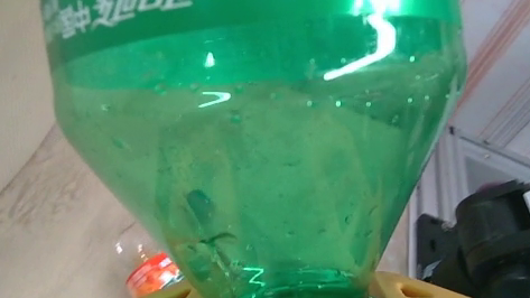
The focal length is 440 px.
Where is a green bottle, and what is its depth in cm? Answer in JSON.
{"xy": [252, 24], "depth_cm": 5.6}
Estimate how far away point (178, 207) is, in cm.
6.3
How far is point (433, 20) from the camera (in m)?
0.064
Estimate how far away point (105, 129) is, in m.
0.062
